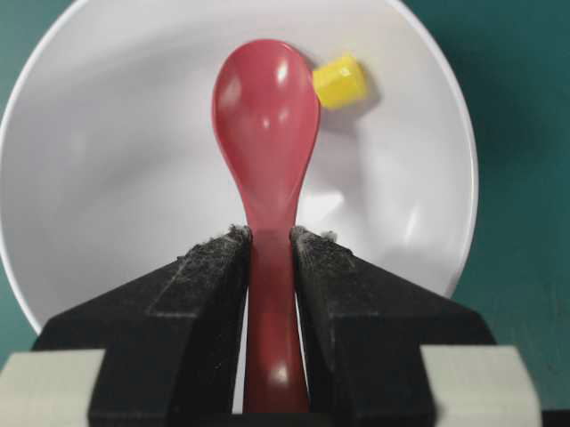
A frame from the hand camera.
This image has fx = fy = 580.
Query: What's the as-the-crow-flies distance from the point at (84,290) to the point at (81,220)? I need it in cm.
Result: about 2.7cm
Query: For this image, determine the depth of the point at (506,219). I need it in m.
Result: about 0.247m
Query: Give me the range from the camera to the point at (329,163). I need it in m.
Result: about 0.240m
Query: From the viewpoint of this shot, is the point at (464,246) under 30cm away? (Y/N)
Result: Y
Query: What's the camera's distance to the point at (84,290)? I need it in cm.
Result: about 21.3cm
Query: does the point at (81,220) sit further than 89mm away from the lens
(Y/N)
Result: Y
